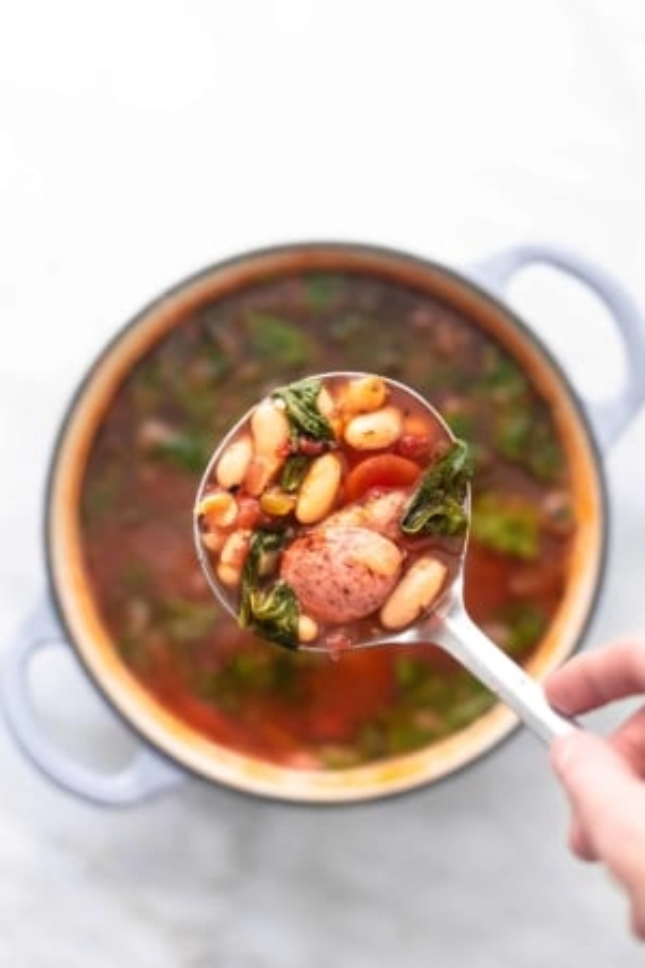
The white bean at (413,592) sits 33 inches from the camera.
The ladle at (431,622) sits 34 inches from the camera.
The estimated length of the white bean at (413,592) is 1 inch.
